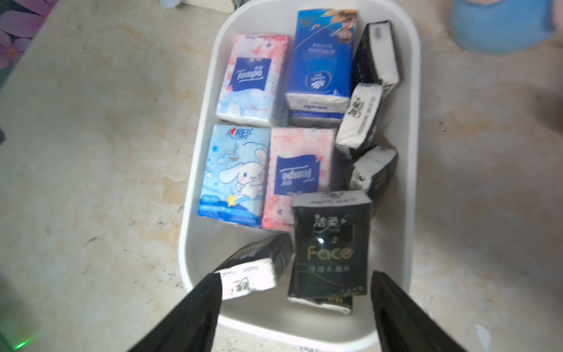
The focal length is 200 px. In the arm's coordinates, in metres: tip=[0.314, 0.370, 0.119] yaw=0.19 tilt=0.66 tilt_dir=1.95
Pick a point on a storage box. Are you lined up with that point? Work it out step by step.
Storage box: pixel (412, 121)
Where the gripper would land if lowered vertically: (294, 271)
Offset right in the image ≈ 0.078 m
Offset up in the image ≈ 0.089 m
Image right, in the arm's axes = (cos(yaw), sin(yaw)) = (cos(0.19), sin(0.19)) = (0.982, 0.189)
Image up, in the arm's axes = (-sin(yaw), cos(yaw)) = (-0.189, 0.982)
Move = offset right × image right + offset up × image up = 0.078 × (0.982, 0.189) + 0.089 × (-0.189, 0.982) = (0.060, 0.102) m
New position = tip + move = (0.314, 0.370) + (0.060, 0.102) = (0.374, 0.472) m
Length of the move = √(0.060² + 0.102²) = 0.118 m
Lined up (within 0.02 m)? 0.118 ≥ 0.02, so no
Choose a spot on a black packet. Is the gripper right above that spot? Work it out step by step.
Black packet: pixel (330, 246)
Where the gripper would land if lowered vertically: (294, 271)
Offset right in the image ≈ 0.021 m
Offset up in the image ≈ 0.014 m
Image right, in the arm's axes = (cos(yaw), sin(yaw)) = (cos(0.19), sin(0.19)) = (0.982, 0.189)
Image up, in the arm's axes = (-sin(yaw), cos(yaw)) = (-0.189, 0.982)
Move = offset right × image right + offset up × image up = 0.021 × (0.982, 0.189) + 0.014 × (-0.189, 0.982) = (0.018, 0.018) m
New position = tip + move = (0.314, 0.370) + (0.018, 0.018) = (0.332, 0.388) m
Length of the move = √(0.018² + 0.018²) = 0.025 m
Lined up (within 0.02 m)? 0.025 ≥ 0.02, so no
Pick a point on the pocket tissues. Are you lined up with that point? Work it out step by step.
Pocket tissues: pixel (302, 171)
Where the gripper would land if lowered vertically: (294, 271)
Offset right in the image ≈ 0.003 m
Offset up in the image ≈ 0.059 m
Image right, in the arm's axes = (cos(yaw), sin(yaw)) = (cos(0.19), sin(0.19)) = (0.982, 0.189)
Image up, in the arm's axes = (-sin(yaw), cos(yaw)) = (-0.189, 0.982)
Move = offset right × image right + offset up × image up = 0.003 × (0.982, 0.189) + 0.059 × (-0.189, 0.982) = (-0.008, 0.059) m
New position = tip + move = (0.314, 0.370) + (-0.008, 0.059) = (0.306, 0.429) m
Length of the move = √((-0.008)² + 0.059²) = 0.060 m
Lined up (within 0.02 m)? 0.060 ≥ 0.02, so no
